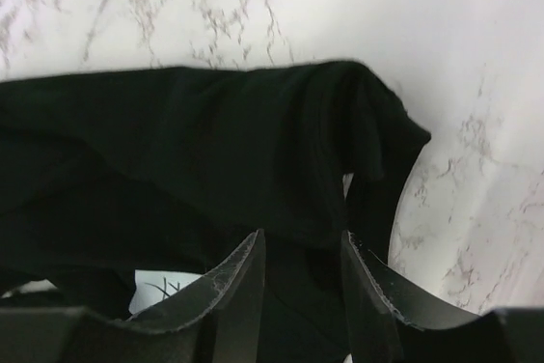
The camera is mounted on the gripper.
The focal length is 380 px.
gripper has to go left to reach the black cloth seen at column 149, row 170?
Yep.
Project the fingertip-to-black cloth seen at column 149, row 170 vector onto the approach axis: how long is it? Tell me briefly.
Something like 72 mm.
